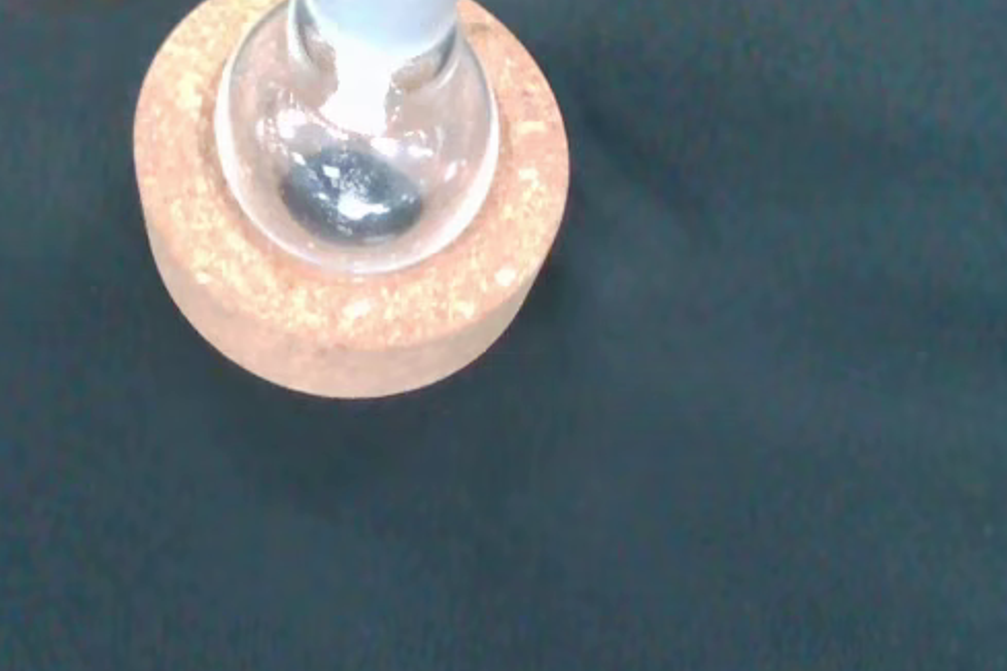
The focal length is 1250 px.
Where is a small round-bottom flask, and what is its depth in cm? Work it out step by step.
Position in the image: (355, 101)
Edges: (217, 115), (495, 115)
Size in the image = 495 - 217 = 278 px
Actual size: about 4.8 cm
Depth = focal length * actual size / size in the image = 1250 * 4.8 / 278 = 21.6 cm
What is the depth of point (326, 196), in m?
0.215
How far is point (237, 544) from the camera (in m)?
0.232
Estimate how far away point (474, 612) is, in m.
0.236
